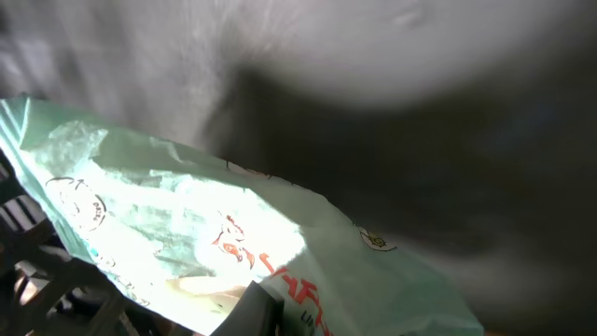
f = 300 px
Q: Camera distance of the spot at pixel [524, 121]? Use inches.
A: The camera is 3.8 in from the spot at pixel [524, 121].
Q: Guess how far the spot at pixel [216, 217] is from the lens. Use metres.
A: About 0.077 m.
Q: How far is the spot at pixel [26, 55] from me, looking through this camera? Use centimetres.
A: That's 12.8 cm.
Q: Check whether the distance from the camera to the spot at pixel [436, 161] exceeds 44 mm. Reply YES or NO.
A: YES
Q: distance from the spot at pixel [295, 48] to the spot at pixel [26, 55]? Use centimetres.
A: ~11.9 cm
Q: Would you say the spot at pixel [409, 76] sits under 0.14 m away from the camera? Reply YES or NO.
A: YES
